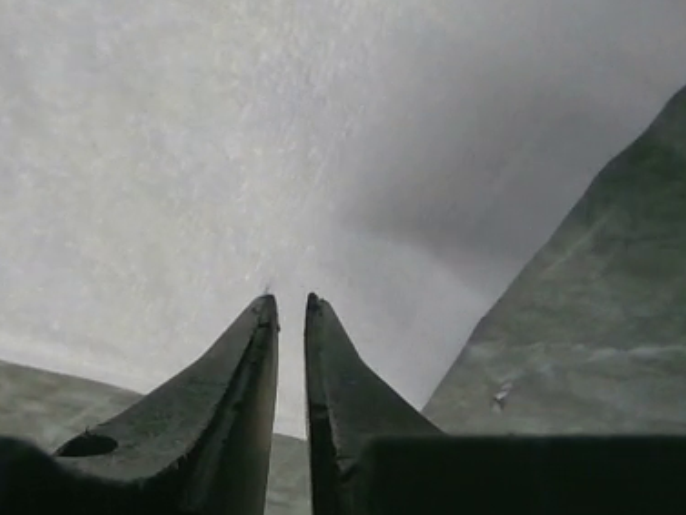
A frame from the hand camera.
**Question:** Is distance camera to point (675, 188) smaller than 23 centimeters?
**Answer:** Yes

**Question:** Can you estimate how far point (646, 368) is from point (675, 188) (cm)? A rough figure will do. Leave out the unit.
**Answer:** 6

**Question:** How far away from the viewer does point (510, 15) sit (cm)? A rough figure will do. Leave out the unit.
**Answer:** 15

**Question:** point (73, 100) further from lens than point (646, 368)
**Answer:** No

**Question:** What's the as-the-crow-flies distance from point (73, 100) to point (588, 175) (cm)? A rough figure will do. Leave out the unit.
**Answer:** 12

**Question:** what is distance between point (137, 463) and point (554, 177)
Answer in cm. A rough figure will do. Leave out the unit.
**Answer:** 13

